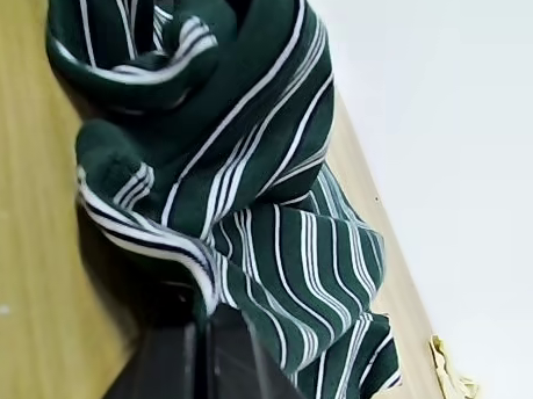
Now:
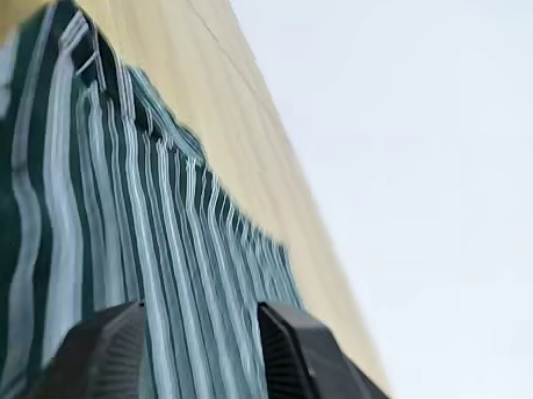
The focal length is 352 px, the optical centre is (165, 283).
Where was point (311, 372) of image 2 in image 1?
on the gripper
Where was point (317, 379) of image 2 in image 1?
on the gripper
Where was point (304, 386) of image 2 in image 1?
on the gripper
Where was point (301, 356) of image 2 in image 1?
on the gripper
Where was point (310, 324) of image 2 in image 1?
on the gripper
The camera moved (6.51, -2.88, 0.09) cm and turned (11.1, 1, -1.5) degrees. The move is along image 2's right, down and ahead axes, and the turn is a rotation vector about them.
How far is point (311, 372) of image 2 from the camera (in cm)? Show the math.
Same point in image 1: it moves with the camera, so can't triangulate
Estimated depth: about 6.3 cm
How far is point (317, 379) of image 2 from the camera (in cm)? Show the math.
Same point in image 1: it moves with the camera, so can't triangulate
Estimated depth: about 6.2 cm
